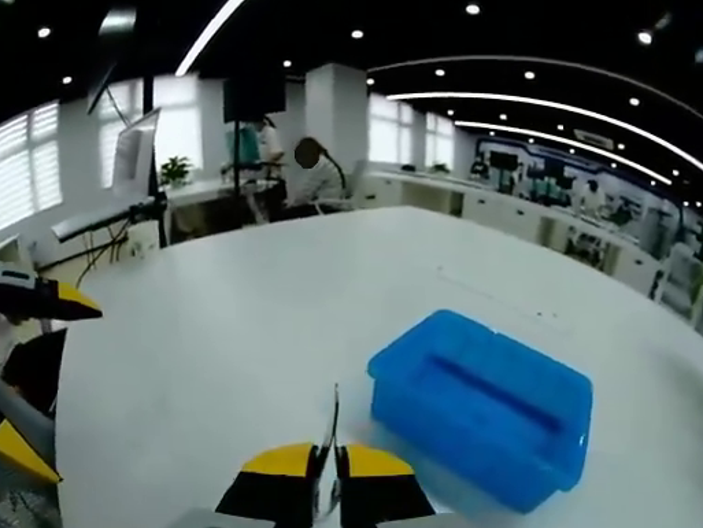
3D distance between the spot at <210, 218> and the spot at <332, 196> = 1.23 m
the spot at <152, 270> depth from viewpoint = 0.46 m
the spot at <210, 218> depth from viewpoint = 2.59 m
the spot at <341, 436> observed depth = 0.19 m
distance from the spot at <258, 270> to the spot at <199, 103> = 4.66 m
extra depth of the spot at <380, 106> over the spot at <258, 270> = 4.56 m
the spot at <332, 196> distance from viewpoint = 2.42 m
